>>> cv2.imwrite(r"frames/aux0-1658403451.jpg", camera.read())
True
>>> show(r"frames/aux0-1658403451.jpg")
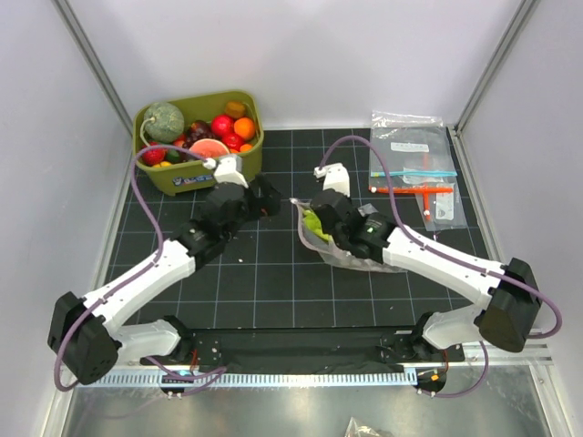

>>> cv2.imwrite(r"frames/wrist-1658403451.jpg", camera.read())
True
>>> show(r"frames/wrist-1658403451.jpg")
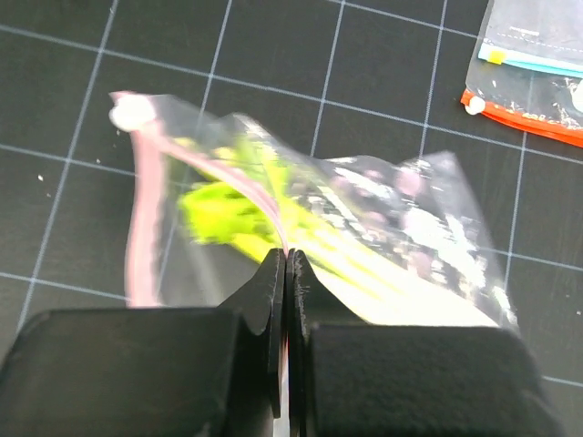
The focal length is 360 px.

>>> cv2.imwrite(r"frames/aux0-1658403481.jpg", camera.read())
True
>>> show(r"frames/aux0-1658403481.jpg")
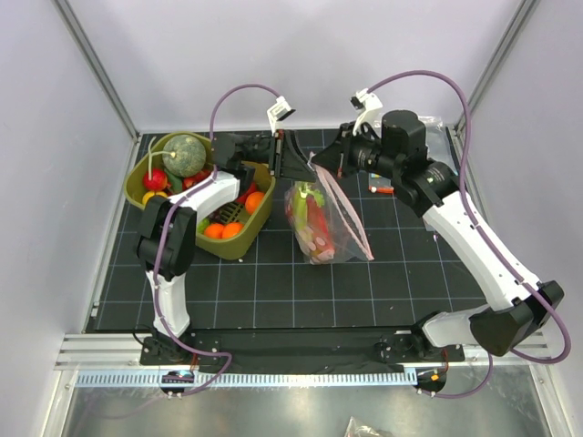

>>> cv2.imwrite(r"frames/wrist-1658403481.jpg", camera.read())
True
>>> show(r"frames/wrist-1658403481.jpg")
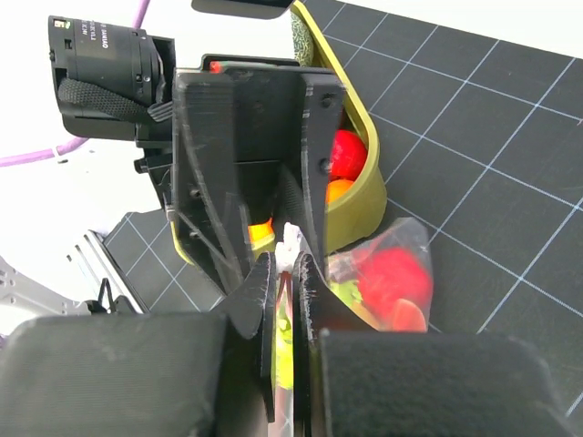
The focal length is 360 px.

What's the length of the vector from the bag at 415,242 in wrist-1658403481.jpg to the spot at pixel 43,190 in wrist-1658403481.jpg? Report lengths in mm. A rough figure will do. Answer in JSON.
{"value_mm": 682}

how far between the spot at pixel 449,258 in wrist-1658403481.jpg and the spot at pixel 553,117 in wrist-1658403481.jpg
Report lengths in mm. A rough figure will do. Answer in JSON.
{"value_mm": 232}

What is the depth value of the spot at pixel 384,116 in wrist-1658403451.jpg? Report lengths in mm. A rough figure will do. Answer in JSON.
{"value_mm": 346}

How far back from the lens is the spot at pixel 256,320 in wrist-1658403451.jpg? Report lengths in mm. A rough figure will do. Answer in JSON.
{"value_mm": 76}

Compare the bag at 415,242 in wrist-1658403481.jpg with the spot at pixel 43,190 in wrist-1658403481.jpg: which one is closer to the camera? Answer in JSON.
{"value": "bag at 415,242 in wrist-1658403481.jpg"}

